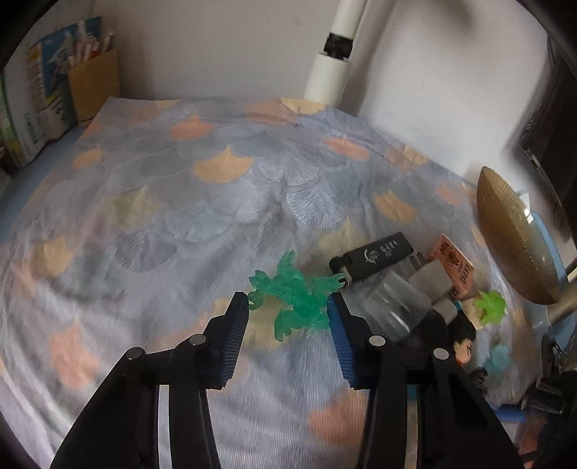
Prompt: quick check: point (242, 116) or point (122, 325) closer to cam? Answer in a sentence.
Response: In the depth comparison of point (242, 116) and point (122, 325), the closer one is point (122, 325).

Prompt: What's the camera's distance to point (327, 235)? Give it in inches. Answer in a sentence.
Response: From the look of it, point (327, 235) is 7.0 inches from the camera.

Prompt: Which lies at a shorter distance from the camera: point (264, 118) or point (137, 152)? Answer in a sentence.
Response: Point (264, 118) and point (137, 152) differ in depth, and the closer of them is point (137, 152).

